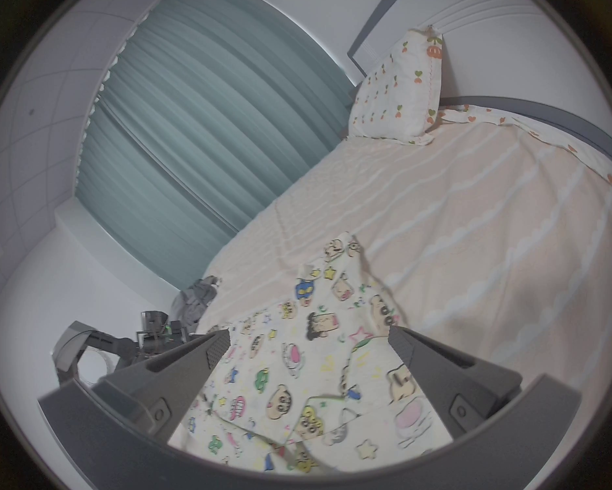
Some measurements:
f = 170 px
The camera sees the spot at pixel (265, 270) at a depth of 52 cm.
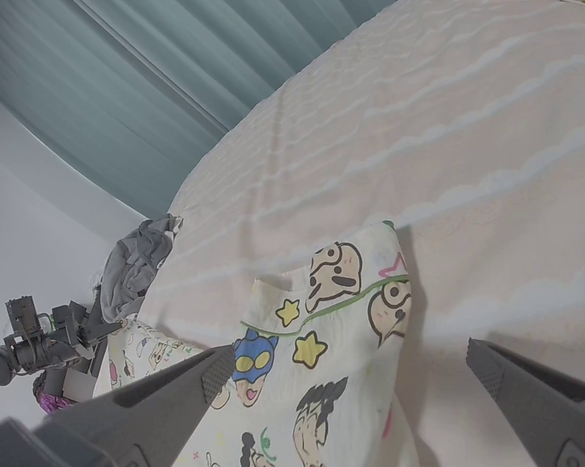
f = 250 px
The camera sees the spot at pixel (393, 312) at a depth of 11 cm.
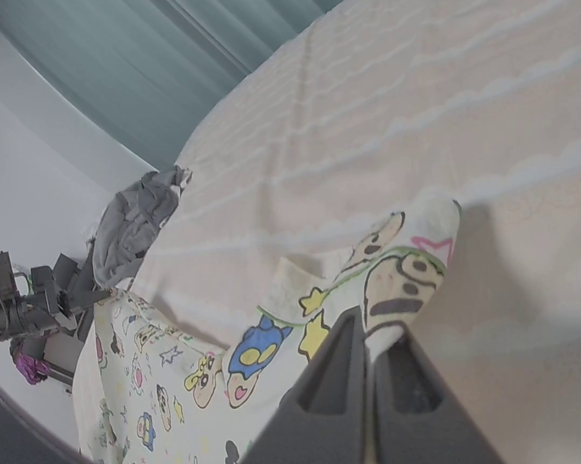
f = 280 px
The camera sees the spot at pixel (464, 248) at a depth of 12 cm.
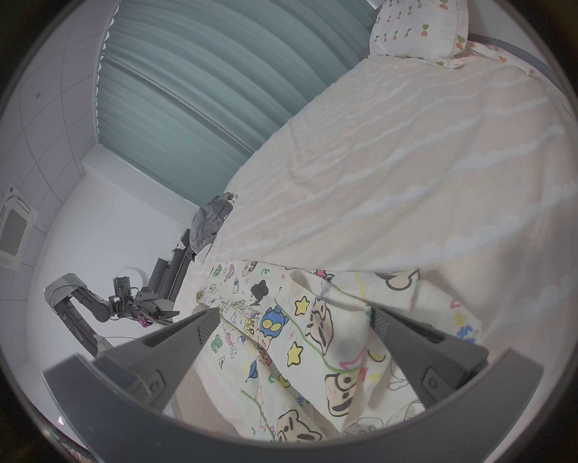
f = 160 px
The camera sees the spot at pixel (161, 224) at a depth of 211 cm.
